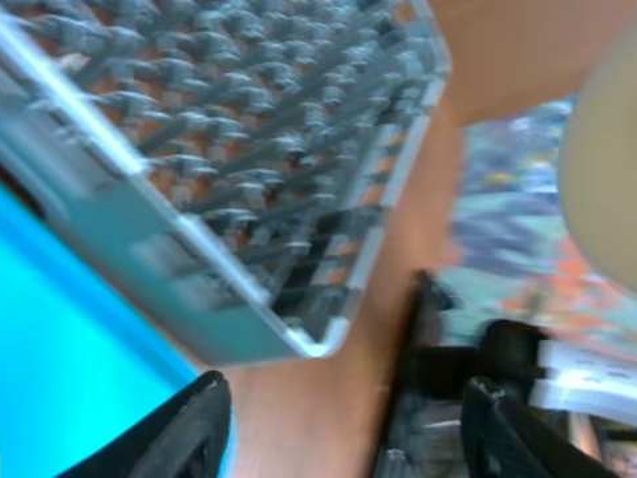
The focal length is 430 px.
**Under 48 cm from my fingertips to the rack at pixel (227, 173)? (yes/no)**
Yes.

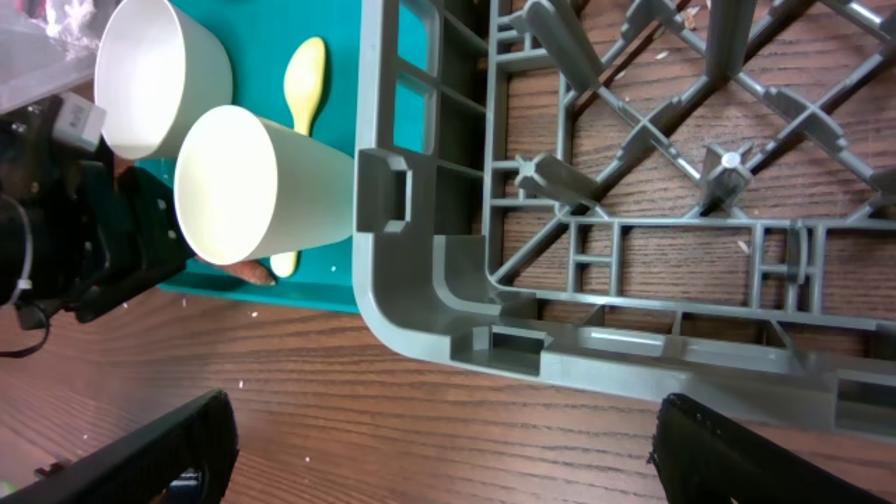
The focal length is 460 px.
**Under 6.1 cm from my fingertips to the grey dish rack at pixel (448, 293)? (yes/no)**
No.

